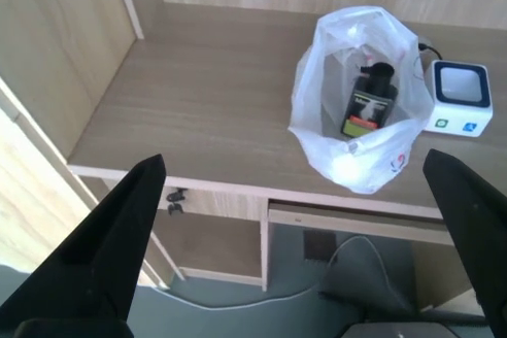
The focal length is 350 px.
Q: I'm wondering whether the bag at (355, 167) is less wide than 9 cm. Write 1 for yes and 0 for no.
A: 0
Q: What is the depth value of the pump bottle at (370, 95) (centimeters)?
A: 48.8 cm
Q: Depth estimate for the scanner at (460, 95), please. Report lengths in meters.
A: 0.551 m
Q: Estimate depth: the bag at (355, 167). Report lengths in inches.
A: 17.2 in
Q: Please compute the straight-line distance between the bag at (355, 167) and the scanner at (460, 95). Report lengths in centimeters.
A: 26.0 cm
